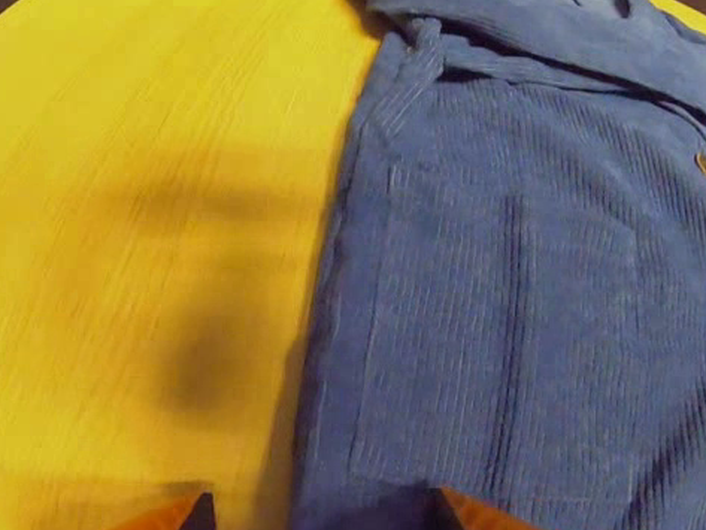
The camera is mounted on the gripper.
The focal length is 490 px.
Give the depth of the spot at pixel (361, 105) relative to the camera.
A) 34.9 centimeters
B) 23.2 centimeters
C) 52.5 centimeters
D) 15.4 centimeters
B
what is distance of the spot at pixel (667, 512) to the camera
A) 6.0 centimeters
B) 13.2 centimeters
B
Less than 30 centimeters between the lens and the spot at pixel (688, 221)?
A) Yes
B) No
A
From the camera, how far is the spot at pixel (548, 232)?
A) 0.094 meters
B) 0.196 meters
B
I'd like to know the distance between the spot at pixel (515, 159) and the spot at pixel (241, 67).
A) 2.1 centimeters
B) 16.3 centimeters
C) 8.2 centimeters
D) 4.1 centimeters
B
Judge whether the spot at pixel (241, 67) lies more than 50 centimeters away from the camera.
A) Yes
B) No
B
